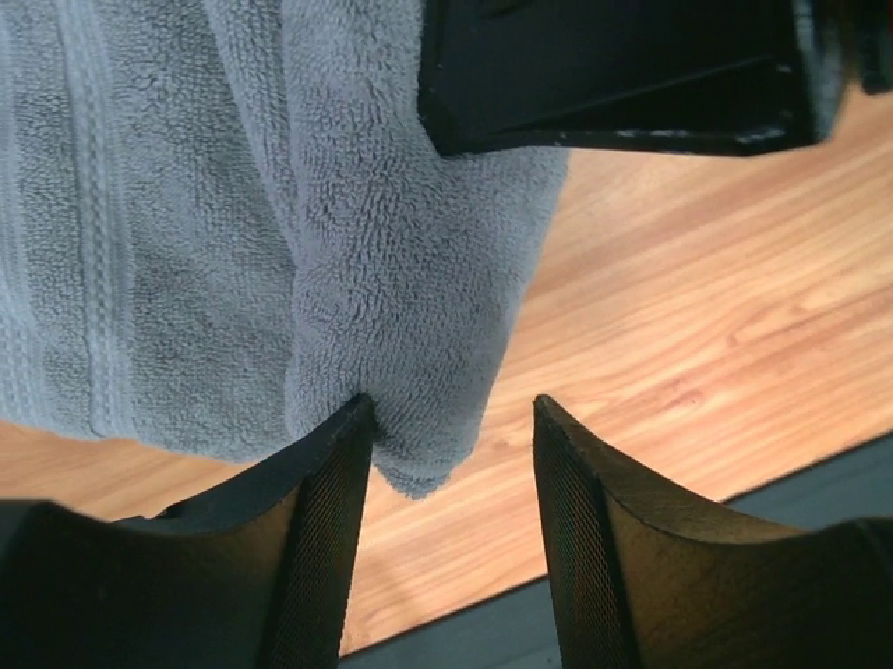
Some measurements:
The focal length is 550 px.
**Question:** my fingertips and the grey terry-cloth towel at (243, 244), less than 36 millimeters apart? Yes or no?
**Answer:** no

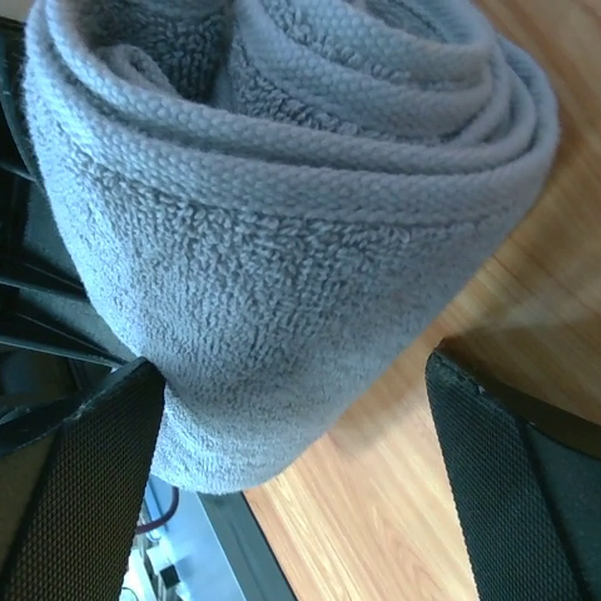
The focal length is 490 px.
**Question:** my fingertips and the grey terry-cloth towel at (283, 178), less than 50 millimeters apart? Yes or no?
**Answer:** no

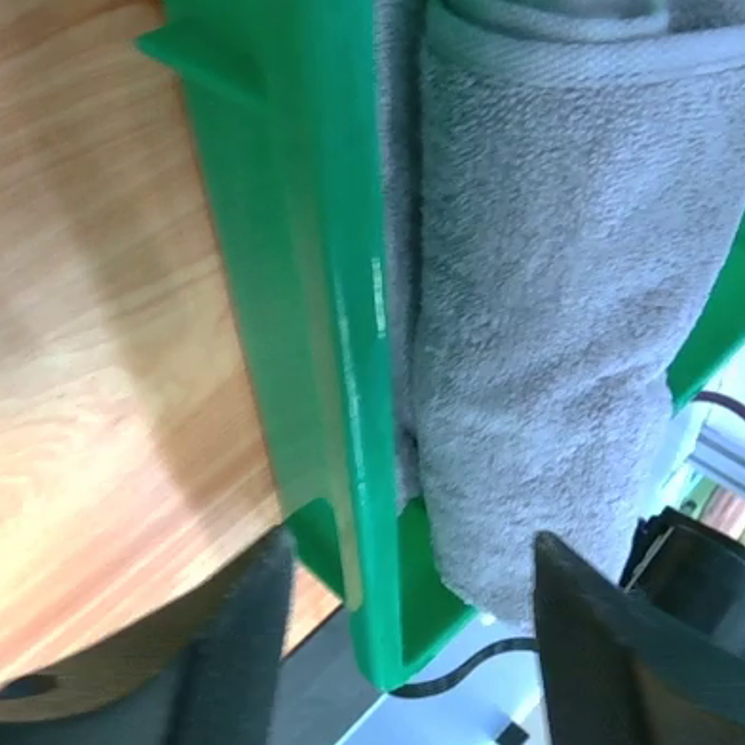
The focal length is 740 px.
**Question:** my fingertips and the grey terry-cloth towel at (599, 118), less than 34 millimeters apart? Yes or no?
**Answer:** no

